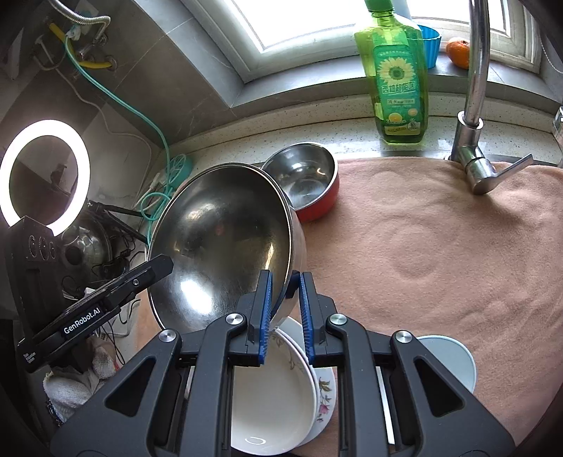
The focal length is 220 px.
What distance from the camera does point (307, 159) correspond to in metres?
0.29

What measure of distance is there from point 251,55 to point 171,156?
0.42 metres

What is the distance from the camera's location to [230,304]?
160mm

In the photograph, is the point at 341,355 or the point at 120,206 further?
the point at 120,206

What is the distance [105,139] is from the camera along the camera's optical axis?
0.45 m

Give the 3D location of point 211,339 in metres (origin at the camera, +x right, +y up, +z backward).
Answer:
(-0.025, -0.041, -0.065)

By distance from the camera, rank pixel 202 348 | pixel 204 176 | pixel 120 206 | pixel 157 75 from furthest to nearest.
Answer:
pixel 120 206 → pixel 157 75 → pixel 204 176 → pixel 202 348

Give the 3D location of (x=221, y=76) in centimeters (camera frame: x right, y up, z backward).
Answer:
(-13.9, 33.5, -40.2)

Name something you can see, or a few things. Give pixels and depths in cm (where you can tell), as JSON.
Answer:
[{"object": "orange fruit", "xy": [459, 52]}, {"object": "speckled pale stone countertop", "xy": [316, 130], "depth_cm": 40.8}]

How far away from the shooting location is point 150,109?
1.505 ft

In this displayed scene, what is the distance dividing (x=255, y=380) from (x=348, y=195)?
26.2 cm

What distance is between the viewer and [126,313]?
0.45m

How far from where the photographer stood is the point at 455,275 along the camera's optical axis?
0.18 meters

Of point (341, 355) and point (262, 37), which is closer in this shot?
point (341, 355)

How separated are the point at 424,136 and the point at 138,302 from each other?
0.72m

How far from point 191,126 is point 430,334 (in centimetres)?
65.4

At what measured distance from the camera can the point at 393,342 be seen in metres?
0.06

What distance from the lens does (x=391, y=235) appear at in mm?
232
